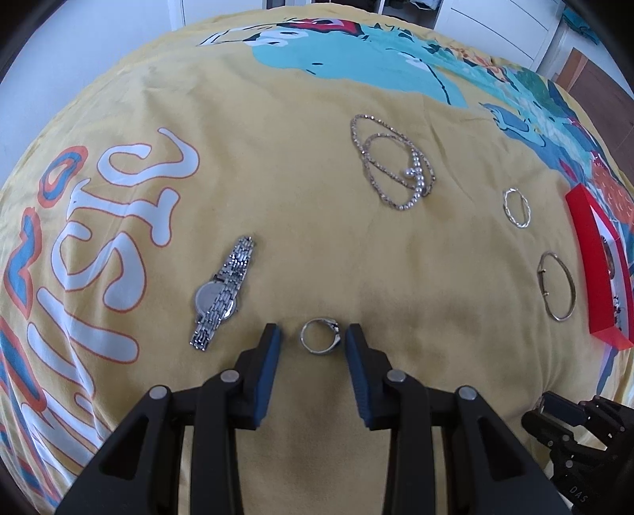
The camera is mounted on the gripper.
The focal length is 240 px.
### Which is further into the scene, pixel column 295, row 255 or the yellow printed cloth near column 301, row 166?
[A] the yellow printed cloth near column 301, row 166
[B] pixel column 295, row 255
A

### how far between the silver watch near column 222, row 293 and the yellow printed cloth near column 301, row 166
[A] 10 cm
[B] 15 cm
A

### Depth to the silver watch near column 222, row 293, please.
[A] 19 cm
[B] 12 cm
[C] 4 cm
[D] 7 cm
B

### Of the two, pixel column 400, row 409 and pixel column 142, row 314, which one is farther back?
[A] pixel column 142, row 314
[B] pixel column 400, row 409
A

